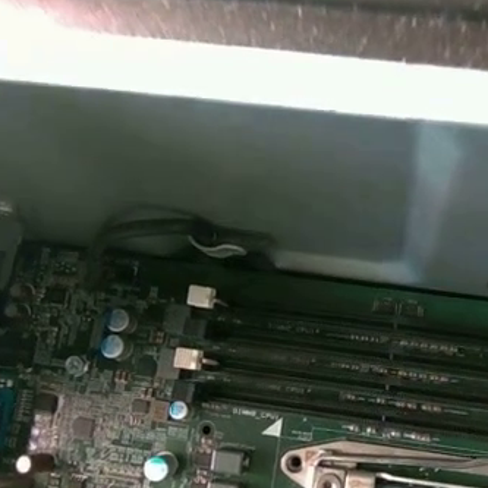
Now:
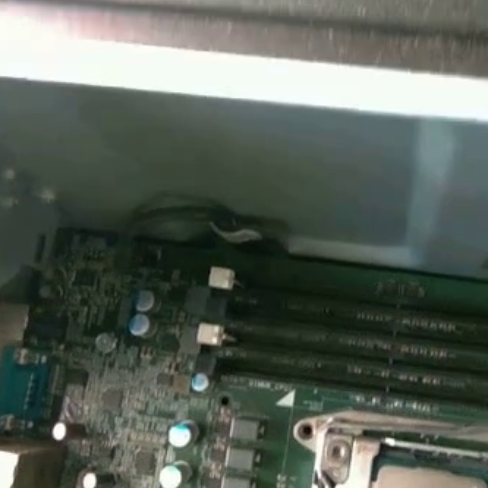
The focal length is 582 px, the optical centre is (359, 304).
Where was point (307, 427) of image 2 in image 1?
[295, 459]
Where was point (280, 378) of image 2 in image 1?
[266, 406]
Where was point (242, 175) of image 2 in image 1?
[217, 186]
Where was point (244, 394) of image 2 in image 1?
[227, 423]
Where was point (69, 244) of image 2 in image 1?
[37, 258]
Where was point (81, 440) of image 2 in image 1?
[49, 472]
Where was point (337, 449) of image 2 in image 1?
[328, 483]
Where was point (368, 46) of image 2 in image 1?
[349, 27]
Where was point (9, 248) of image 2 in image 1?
out of view
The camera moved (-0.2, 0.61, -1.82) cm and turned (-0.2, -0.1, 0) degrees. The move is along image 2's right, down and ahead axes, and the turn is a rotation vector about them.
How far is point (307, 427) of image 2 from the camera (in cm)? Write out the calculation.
In image 1: (295, 459)
Lens distortion: small
With the camera's turn undone = (295, 459) rotated by (0.2, 0.1, 0) degrees = (296, 457)
Disparity in y = 457 - 427 = 30 px
Pixels from centre = 457 - 304 = 153 px
Depth = (focal length × move down - pixels from centre × move ahead) / disparity = (582 × 0.61 - 153 × (-1.82)) / 30 = (355.02 - (-278.46)) / 30 = 633.48 / 30 = 21.1 cm
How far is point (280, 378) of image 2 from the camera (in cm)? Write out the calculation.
In image 1: (266, 406)
Lens distortion: small
With the camera's turn undone = (266, 406) rotated by (0.2, 0.1, 0) degrees = (267, 404)
Disparity in y = 404 - 378 = 26 px
Pixels from centre = 404 - 304 = 100 px
Depth = (focal length × move down - pixels from centre × move ahead) / disparity = (582 × 0.61 - 100 × (-1.82)) / 26 = (355.02 - (-182)) / 26 = 537.02 / 26 = 20.7 cm
